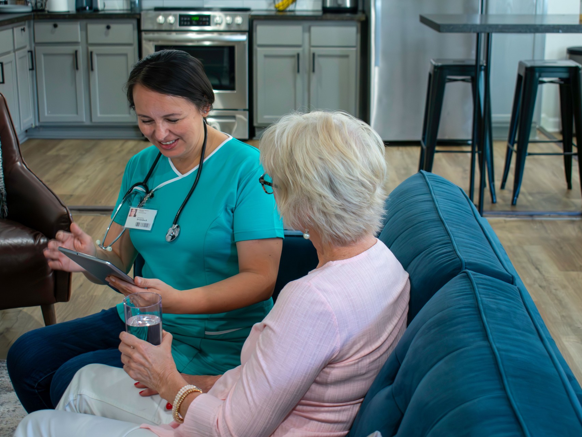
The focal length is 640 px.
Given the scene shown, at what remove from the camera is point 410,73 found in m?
5.19

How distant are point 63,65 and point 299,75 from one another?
1.98 metres

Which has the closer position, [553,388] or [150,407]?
[553,388]

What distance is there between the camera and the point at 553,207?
3.80m

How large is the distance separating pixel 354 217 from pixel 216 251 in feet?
1.54

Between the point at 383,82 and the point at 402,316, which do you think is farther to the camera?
the point at 383,82

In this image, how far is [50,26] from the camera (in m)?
5.22

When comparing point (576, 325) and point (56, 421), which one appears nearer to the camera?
point (56, 421)

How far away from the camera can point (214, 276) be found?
58.3 inches

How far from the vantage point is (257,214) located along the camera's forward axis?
4.70ft

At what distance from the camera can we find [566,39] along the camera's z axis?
5413 mm

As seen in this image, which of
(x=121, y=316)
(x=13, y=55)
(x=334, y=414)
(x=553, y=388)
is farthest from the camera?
(x=13, y=55)

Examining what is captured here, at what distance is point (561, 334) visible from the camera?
7.85 ft

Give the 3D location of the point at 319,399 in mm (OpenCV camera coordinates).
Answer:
(47, 294, 1034)

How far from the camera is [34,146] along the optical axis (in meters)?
5.22

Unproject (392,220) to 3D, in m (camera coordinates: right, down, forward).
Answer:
(0.26, 0.00, 1.60)

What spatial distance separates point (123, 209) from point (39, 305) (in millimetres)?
966

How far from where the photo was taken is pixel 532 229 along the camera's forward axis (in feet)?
11.6

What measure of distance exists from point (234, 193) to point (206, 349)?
0.36 metres

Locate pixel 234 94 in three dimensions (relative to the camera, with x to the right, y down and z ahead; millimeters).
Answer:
(-474, -1031, 5288)

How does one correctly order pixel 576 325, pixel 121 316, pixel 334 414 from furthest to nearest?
pixel 576 325, pixel 121 316, pixel 334 414

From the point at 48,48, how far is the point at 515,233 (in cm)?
400

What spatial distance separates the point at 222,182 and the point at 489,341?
0.80 m
